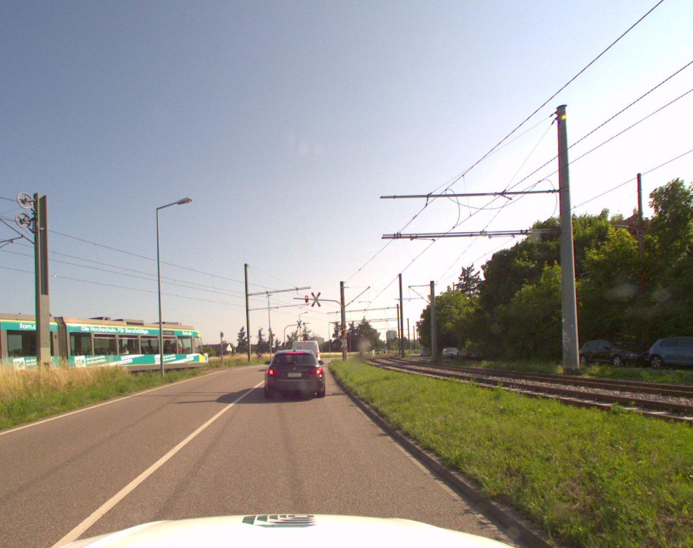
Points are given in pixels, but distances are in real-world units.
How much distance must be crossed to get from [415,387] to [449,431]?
16.7 feet

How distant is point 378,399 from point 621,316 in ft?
75.8

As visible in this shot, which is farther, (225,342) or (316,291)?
(225,342)

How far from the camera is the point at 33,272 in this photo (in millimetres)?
14822

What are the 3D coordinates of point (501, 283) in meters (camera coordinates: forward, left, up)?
(43.50, -13.62, -1.14)

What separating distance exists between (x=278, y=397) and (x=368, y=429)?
5.52 meters

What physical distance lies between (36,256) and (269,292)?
31086 millimetres

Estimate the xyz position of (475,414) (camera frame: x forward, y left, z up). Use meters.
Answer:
(7.24, -2.02, -2.24)

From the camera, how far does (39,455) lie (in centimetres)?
549

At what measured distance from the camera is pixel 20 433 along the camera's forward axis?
7.09 metres

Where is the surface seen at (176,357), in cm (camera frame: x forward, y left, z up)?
(2845, 1175, -560)

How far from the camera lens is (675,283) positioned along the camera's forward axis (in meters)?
24.9

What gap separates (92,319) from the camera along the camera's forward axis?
22.6 metres

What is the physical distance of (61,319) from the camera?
68.1 ft

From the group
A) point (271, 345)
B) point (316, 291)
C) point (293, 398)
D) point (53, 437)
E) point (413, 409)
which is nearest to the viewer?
point (53, 437)

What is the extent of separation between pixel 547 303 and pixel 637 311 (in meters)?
10.5

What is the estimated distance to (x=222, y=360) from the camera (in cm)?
3933

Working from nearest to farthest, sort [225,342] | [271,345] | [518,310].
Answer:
[518,310]
[225,342]
[271,345]

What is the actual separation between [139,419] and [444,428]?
248 inches

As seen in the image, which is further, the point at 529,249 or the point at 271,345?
the point at 271,345

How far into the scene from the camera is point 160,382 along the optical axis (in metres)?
17.6

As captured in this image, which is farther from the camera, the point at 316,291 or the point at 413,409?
the point at 316,291

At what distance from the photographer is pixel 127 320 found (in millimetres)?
25580
